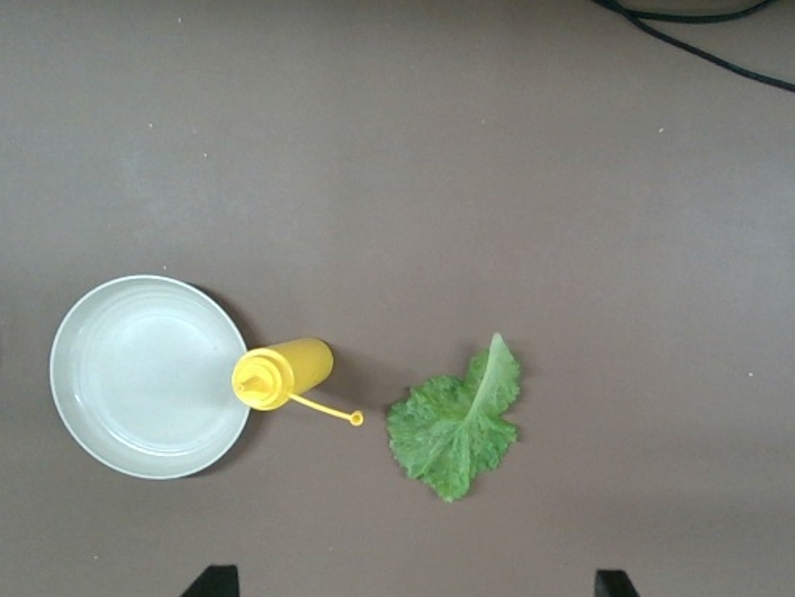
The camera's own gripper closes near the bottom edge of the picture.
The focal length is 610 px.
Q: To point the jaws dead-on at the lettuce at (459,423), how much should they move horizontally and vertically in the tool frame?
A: right: 0.5 in and down: 1.9 in
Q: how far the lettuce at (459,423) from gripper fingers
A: 16.6 in
